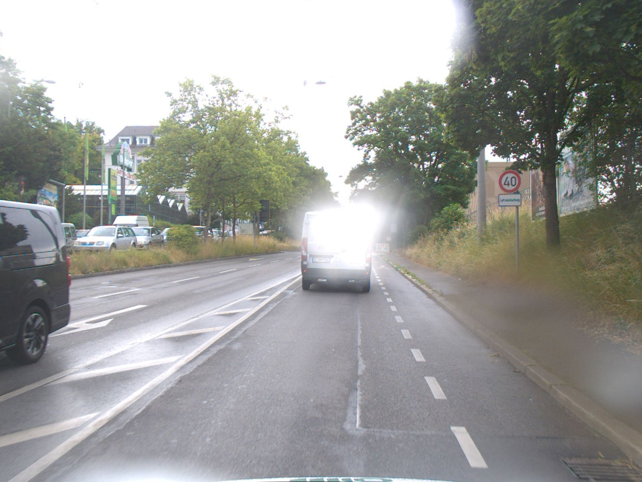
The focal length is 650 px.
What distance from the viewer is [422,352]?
8.72 meters

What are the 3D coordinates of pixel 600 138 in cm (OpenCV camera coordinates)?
(837, -292, 1961)

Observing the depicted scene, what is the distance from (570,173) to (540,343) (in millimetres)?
12501

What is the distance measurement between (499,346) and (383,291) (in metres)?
9.06

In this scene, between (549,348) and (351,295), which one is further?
(351,295)

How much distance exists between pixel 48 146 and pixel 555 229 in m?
36.8

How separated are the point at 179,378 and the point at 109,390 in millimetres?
732

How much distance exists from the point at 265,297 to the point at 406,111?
44.5 m

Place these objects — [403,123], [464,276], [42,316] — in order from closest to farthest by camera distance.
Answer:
[42,316] → [464,276] → [403,123]

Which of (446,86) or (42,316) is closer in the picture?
(42,316)

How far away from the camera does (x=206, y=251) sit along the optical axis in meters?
39.1

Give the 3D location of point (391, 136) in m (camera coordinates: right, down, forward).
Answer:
(6.07, -8.62, 56.43)

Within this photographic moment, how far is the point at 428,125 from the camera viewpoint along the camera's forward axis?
57.0m

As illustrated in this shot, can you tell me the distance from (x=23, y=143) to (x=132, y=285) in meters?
23.4

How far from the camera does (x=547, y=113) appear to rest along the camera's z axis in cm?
1759

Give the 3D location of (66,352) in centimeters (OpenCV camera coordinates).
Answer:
(-320, 133, 807)

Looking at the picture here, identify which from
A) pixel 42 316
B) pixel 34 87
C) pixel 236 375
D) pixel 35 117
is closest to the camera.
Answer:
pixel 236 375

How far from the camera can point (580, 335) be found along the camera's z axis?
9.55 meters

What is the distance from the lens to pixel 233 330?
10169mm

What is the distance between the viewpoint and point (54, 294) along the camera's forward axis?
321 inches

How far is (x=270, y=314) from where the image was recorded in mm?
12356

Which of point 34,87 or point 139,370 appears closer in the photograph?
point 139,370

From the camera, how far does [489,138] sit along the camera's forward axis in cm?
1834
